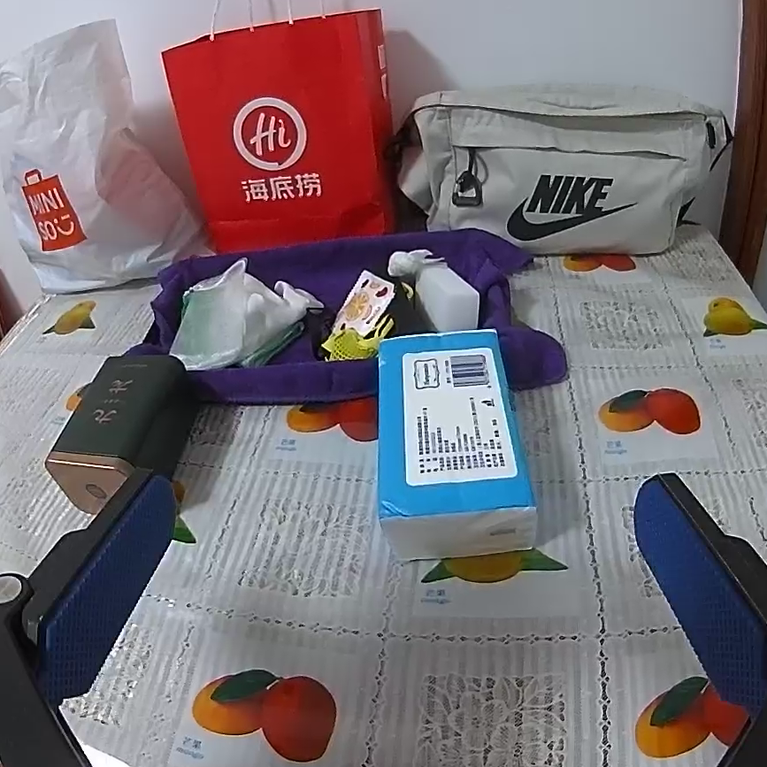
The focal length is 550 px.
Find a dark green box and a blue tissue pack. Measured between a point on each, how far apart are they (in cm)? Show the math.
Dark green box: pixel (121, 425), depth ≈ 34.6 cm
Blue tissue pack: pixel (453, 434), depth ≈ 32.6 cm
Offset in the image plane ≈ 23.1 cm
Depth offset = 34.6 − 32.6 = 2.0 cm
Total distance = √(offset in the image plane² + depth offset²) = √(23.1² + 2.0²) = 23.2 cm
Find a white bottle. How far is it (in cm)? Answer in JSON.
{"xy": [448, 288], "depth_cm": 44.6}
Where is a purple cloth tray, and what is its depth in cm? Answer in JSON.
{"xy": [484, 262], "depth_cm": 52.9}
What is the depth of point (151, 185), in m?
0.588
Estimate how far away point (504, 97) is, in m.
0.540
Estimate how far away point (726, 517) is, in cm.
30.7
